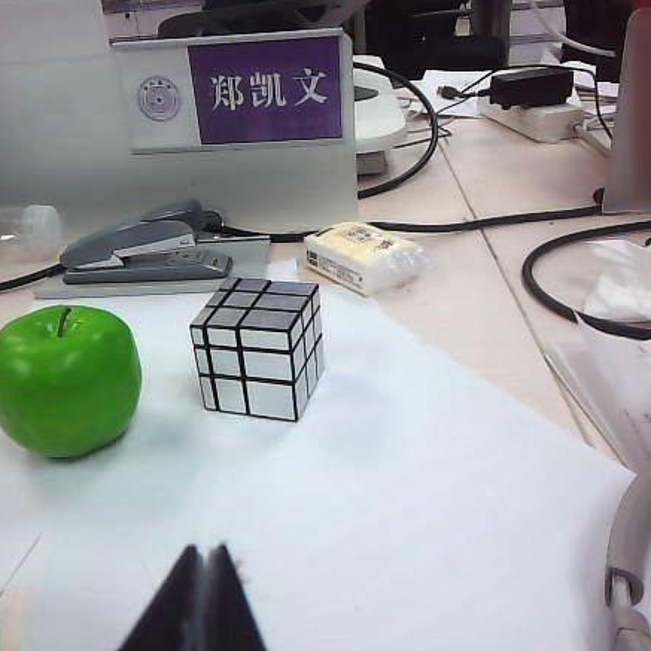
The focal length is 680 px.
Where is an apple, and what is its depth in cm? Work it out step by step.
Location: (61, 367)
Edge pixels: (61, 306), (61, 456)
Apparent span = 456 - 306 = 150 px
Actual span ≈ 7.9 cm
Distance = focal length * actual span / apparent span = 680 * 7.9 / 150 = 35.8 cm
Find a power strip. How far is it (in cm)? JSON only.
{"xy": [548, 122], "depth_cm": 76.2}
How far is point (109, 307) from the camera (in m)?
0.511
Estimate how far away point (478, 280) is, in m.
0.493
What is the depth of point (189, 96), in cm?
55.2
